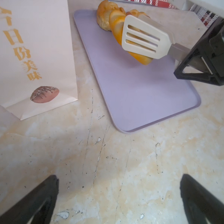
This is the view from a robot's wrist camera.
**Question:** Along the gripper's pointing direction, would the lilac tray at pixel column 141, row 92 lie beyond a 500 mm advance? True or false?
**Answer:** False.

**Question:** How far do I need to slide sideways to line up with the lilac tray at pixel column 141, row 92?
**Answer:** 59 mm right to line up with the lilac tray at pixel column 141, row 92.

